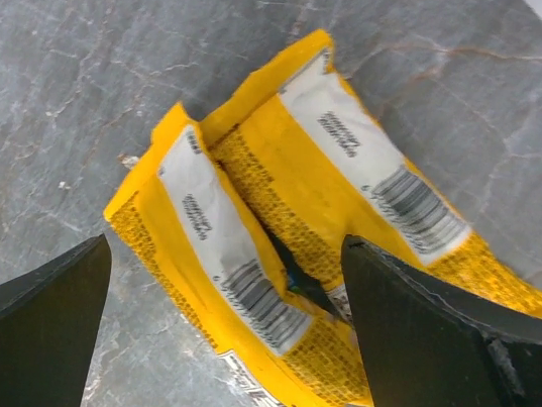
Tell me how far into the scene point column 91, row 329 sits, measured from the camera.
=> 12.5 centimetres
Tell me how far into the scene point column 170, row 305 sits, measured from the camera.
=> 18.5 centimetres
Tell me how far into the scene point column 7, row 136 sits, measured from the camera.
=> 18.9 centimetres
